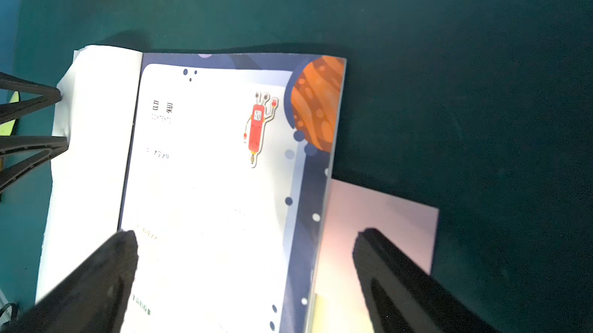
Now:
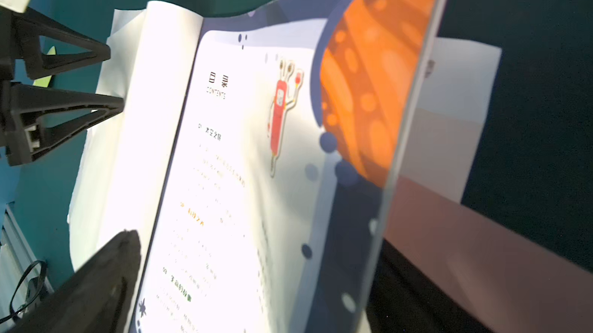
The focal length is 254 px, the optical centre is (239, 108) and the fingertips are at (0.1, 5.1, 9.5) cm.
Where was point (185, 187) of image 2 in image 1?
[140, 207]
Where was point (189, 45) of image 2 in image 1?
[134, 79]
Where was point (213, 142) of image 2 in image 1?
[162, 161]
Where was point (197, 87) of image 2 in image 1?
[142, 116]
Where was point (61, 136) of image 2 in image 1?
[5, 180]
